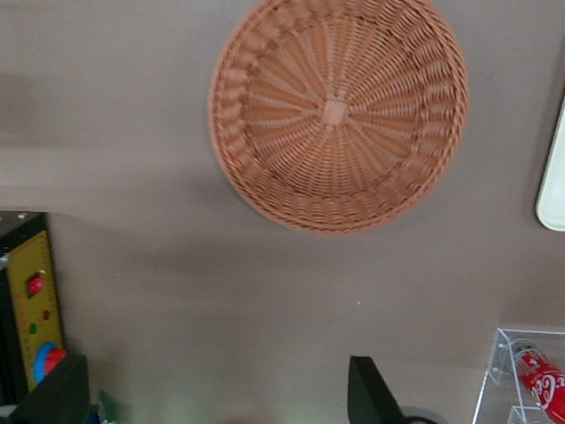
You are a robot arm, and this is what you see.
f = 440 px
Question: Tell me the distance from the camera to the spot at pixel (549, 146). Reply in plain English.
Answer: Judging by eye, the spot at pixel (549, 146) is 578 millimeters from the camera.

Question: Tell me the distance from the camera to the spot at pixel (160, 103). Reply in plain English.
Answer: Judging by eye, the spot at pixel (160, 103) is 560 millimeters from the camera.

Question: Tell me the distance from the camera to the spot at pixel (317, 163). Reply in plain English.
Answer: Judging by eye, the spot at pixel (317, 163) is 571 millimeters from the camera.

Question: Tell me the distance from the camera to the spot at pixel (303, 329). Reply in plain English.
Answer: Judging by eye, the spot at pixel (303, 329) is 655 millimeters from the camera.

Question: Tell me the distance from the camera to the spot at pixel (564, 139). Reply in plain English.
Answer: Judging by eye, the spot at pixel (564, 139) is 572 millimeters from the camera.

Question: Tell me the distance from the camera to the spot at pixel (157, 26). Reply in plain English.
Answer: Judging by eye, the spot at pixel (157, 26) is 534 millimeters from the camera.

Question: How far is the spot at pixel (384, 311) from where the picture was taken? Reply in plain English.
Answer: The picture puts the spot at pixel (384, 311) at a depth of 646 millimeters.

